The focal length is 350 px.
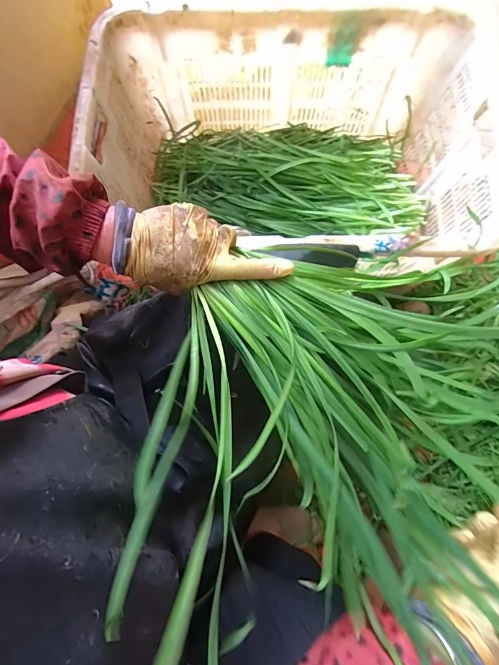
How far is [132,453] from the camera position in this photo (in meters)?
0.30

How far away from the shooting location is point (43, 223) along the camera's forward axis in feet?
0.93

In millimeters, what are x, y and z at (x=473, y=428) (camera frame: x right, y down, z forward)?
(453, 194, 705)

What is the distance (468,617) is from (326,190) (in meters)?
0.71

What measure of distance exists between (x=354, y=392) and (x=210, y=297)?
0.18 meters

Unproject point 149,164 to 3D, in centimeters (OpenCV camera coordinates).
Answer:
(-22.8, -38.4, 79.9)

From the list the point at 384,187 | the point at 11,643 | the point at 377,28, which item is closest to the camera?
the point at 11,643

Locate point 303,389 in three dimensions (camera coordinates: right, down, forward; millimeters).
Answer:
(53, 56, 342)

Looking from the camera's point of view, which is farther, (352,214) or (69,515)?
(352,214)

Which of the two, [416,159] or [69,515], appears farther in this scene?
[416,159]

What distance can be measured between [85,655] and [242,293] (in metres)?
0.29

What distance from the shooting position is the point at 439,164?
68.8cm

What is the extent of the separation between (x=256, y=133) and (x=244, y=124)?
0.107 feet

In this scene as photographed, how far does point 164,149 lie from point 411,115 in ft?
1.80

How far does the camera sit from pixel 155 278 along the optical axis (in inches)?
13.63

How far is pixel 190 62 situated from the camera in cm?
67.3

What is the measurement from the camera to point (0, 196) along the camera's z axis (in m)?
0.28

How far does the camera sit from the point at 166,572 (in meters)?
0.24

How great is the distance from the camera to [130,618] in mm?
219

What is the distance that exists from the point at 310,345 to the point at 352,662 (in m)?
0.27

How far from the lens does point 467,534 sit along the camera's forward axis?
0.32 m

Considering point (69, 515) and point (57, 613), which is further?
point (69, 515)

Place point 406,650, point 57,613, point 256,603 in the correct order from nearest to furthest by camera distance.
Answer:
1. point 57,613
2. point 406,650
3. point 256,603
